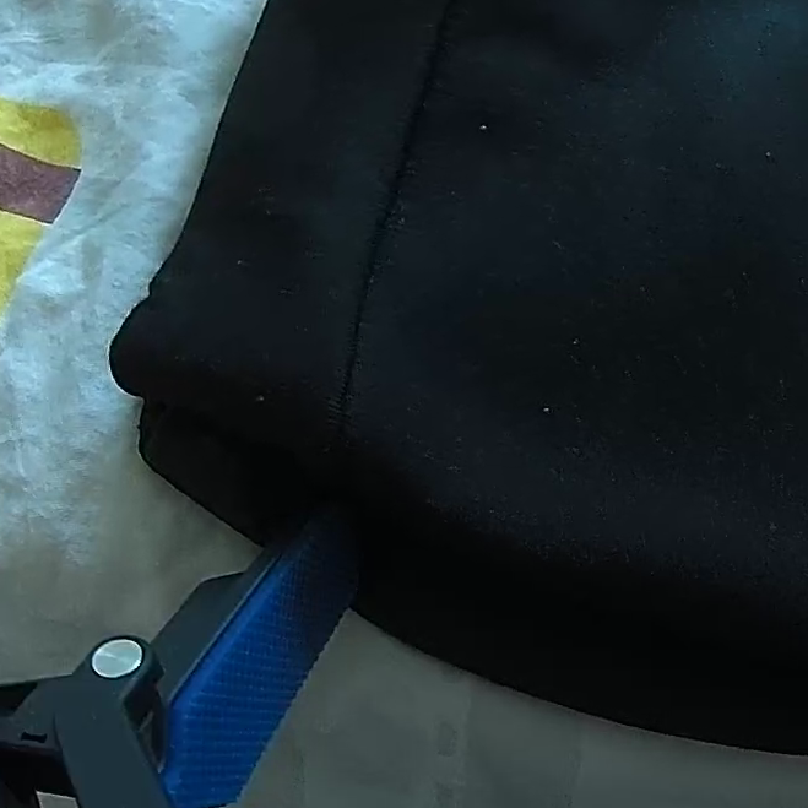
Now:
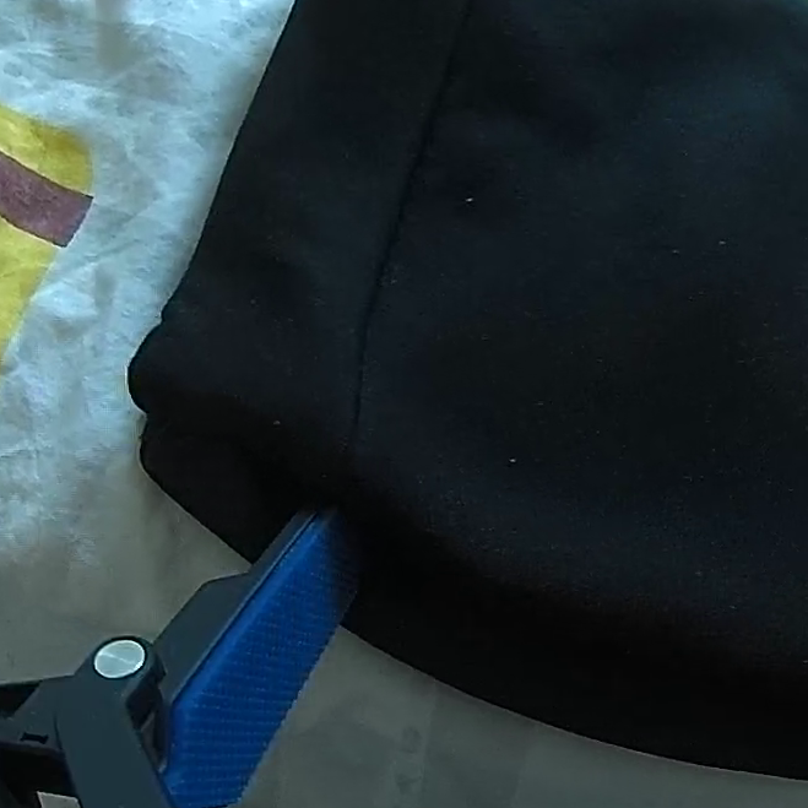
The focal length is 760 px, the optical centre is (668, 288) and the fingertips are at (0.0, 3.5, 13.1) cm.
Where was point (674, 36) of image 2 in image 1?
out of view
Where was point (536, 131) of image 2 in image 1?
[550, 58]
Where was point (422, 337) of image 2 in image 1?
[434, 281]
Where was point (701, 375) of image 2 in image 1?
[748, 305]
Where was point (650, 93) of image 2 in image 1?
[670, 14]
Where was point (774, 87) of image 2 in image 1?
[803, 4]
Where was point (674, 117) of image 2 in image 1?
[698, 37]
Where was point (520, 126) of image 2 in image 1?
[532, 54]
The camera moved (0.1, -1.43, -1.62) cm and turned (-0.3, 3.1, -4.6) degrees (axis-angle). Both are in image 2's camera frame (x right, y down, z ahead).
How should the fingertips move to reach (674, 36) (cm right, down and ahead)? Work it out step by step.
Match in image 1: out of view, so can't triangulate
Estimated depth ≈ 17.8 cm
Right of the camera ≈ 0.2 cm
Down from the camera ≈ -6.1 cm
Offset = (right, down, depth) - fingertips = (0.2, -6.1, 17.8) - (0.0, 3.5, 13.1) = (0.2, -9.6, 4.7) cm
Between the fingers? no
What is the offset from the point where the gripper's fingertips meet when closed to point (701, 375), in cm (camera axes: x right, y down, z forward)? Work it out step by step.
Match in image 1: (748, 305)
Lens distortion: small
Without the rotation = (748, 305) rotated by (0.3, -3.1, 4.6) degrees = (705, 306)
Shift in y = 306 - 375 = -69 px
Pixels from centre = 306 - 288 = 18 px
Depth = (focal length × move down - pixels from centre × move ahead) / shift = (760 × (-1.43) - 18 × (-1.62)) / (-69) = (-1086.8 - (-29.16)) / (-69) = -1057.64 / (-69) = 15.3 cm
Right of the camera = (x - centre x) × depth / focal length = (701 - 668) × 15.3 / 760 = 0.7 cm
Down from the camera = (y - centre y) × depth / focal length = (375 - 288) × 15.3 / 760 = 1.8 cm
Offset = (right, down, depth) - fingertips = (0.7, 1.8, 15.3) - (0.0, 3.5, 13.1) = (0.7, -1.7, 2.2) cm
Between the fingers? no
